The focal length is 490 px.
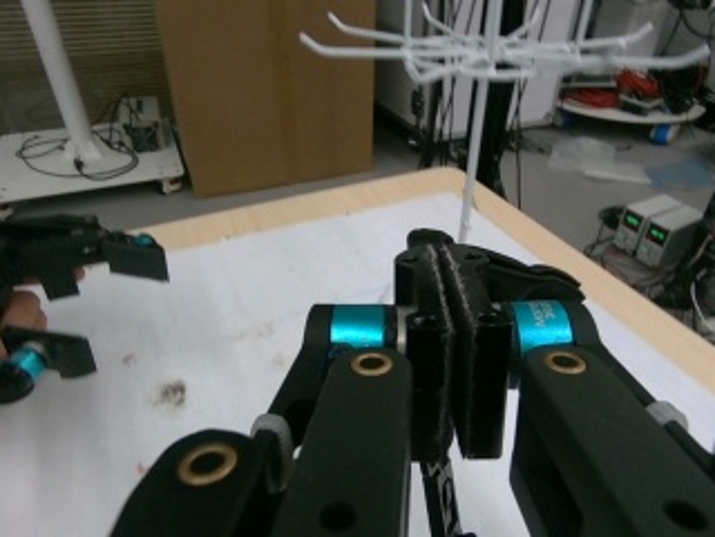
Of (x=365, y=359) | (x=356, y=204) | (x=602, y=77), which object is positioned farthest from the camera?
(x=602, y=77)

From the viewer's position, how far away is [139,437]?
30.8 centimetres

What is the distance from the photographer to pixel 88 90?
2.161m

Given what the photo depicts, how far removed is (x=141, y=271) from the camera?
1.029 ft

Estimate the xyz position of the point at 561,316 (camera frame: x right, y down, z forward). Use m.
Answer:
(0.036, 0.009, 0.084)

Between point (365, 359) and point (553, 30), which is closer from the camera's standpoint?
point (365, 359)

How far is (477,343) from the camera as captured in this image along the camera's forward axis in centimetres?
7.8

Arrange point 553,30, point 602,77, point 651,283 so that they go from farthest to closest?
point 602,77, point 553,30, point 651,283

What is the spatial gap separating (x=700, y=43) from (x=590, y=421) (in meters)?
3.669

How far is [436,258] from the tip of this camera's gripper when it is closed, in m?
0.009

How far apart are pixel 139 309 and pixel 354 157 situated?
5.804 feet

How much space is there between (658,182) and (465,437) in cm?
247.2

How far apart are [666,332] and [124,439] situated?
42.7 centimetres

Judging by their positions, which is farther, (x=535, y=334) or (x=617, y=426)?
(x=535, y=334)

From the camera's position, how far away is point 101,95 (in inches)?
86.15

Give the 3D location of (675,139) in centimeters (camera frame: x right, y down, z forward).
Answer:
(174.5, -70.4, 254.1)

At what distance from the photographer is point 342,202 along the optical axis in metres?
0.595

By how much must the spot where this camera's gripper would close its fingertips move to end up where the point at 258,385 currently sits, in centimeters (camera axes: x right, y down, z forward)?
(-8.4, 7.5, 22.9)

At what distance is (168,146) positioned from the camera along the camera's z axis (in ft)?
6.852

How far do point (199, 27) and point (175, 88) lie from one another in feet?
0.705

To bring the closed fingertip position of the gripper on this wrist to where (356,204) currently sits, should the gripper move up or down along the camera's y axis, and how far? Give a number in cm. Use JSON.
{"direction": "up", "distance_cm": 8.3}

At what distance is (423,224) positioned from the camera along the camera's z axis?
0.517 meters

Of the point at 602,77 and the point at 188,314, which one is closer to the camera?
the point at 188,314

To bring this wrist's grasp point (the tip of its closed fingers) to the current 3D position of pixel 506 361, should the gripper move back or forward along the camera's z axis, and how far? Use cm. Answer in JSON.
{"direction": "back", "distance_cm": 3.3}

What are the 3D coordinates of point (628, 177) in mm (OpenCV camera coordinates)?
(1241, -414, 2137)

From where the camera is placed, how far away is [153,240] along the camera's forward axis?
0.315 metres

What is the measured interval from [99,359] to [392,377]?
0.356 metres
